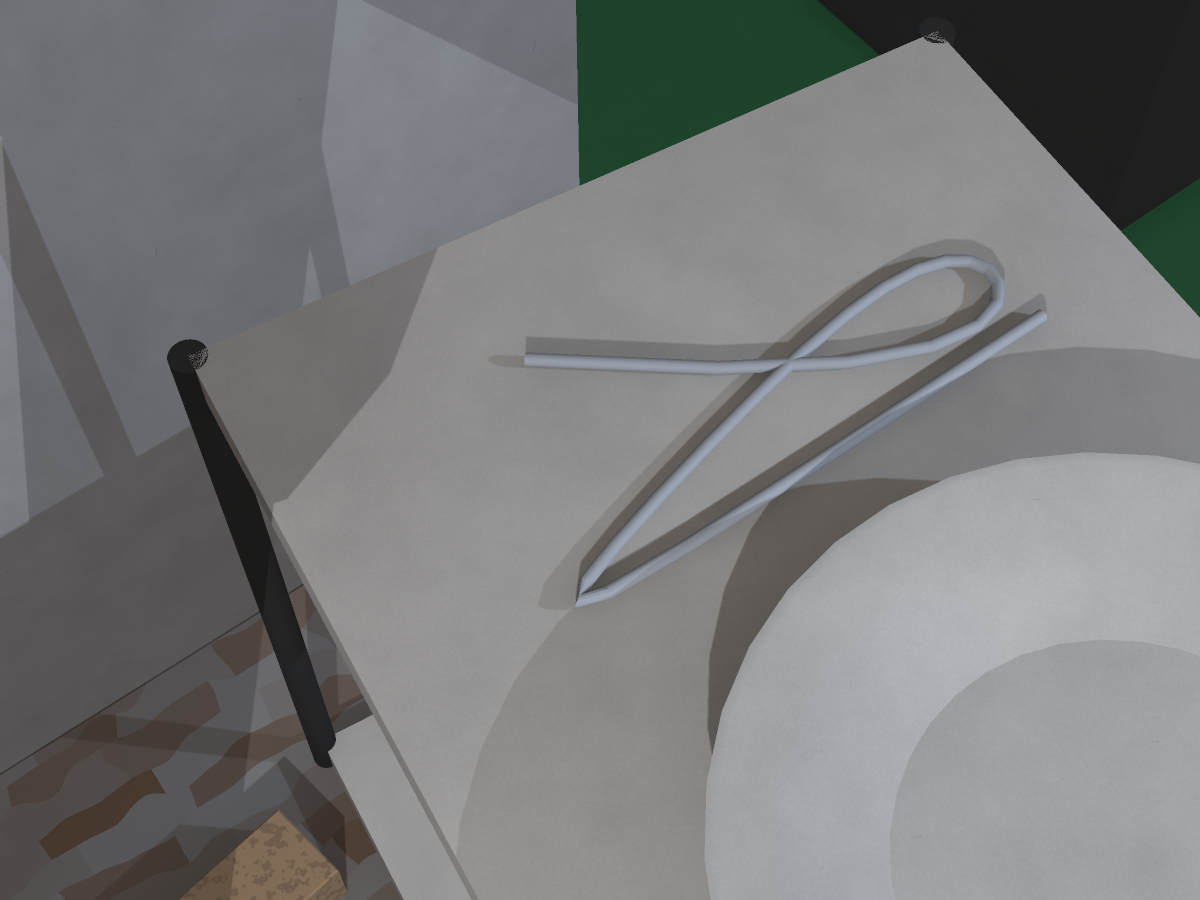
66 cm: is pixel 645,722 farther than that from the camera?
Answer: no
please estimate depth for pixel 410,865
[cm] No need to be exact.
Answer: approx. 75 cm
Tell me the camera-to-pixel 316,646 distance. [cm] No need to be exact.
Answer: approx. 82 cm
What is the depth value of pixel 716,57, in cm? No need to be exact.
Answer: approx. 226 cm
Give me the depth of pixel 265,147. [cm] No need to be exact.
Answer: approx. 100 cm
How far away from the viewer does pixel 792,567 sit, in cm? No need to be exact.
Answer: approx. 49 cm
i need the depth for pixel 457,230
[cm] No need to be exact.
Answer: approx. 118 cm
